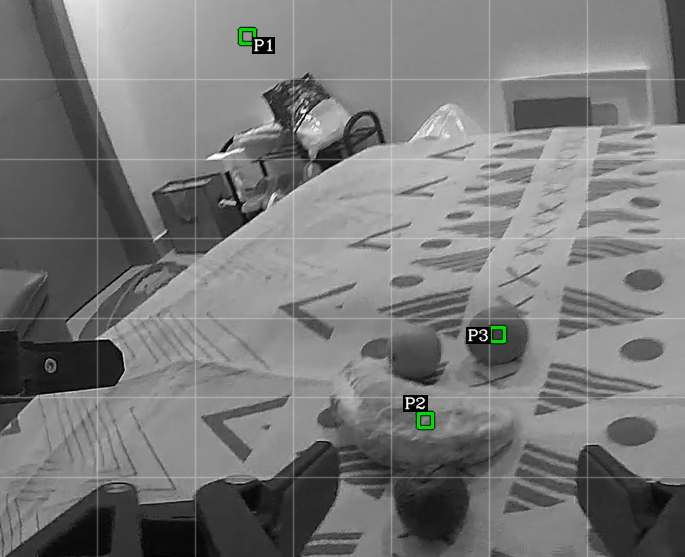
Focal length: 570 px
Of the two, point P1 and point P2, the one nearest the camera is point P2.
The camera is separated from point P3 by 0.23 metres.
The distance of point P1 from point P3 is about 2.09 metres.
